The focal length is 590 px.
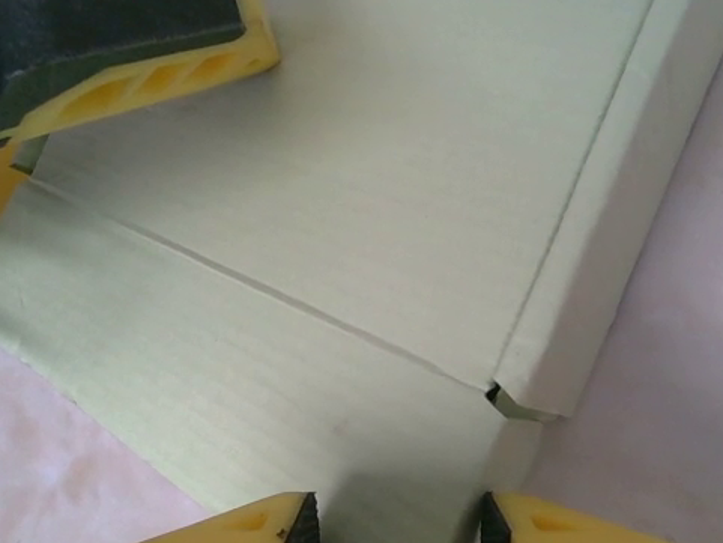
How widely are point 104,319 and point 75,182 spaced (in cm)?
3.8

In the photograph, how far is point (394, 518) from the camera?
9.0 cm

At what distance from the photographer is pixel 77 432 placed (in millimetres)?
186

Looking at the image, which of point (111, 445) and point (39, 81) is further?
point (111, 445)

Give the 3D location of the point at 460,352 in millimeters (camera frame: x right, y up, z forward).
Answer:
(16, -13, 91)

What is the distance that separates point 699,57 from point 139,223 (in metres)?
0.116

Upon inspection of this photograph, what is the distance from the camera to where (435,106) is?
0.340 feet

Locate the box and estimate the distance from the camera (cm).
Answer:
(369, 158), 10.8 cm

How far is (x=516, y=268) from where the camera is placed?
9.0 cm

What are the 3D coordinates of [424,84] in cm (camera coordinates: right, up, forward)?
(1.1, 3.3, 10.6)

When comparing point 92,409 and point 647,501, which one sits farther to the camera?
point 92,409

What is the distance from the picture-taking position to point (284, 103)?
0.121m

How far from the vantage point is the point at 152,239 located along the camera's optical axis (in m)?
0.130

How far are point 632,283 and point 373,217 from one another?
0.055 meters

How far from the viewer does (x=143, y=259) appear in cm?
13.0

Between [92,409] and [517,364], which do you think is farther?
[92,409]

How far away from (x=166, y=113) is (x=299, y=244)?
2.03 inches

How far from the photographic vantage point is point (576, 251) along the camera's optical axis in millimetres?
87
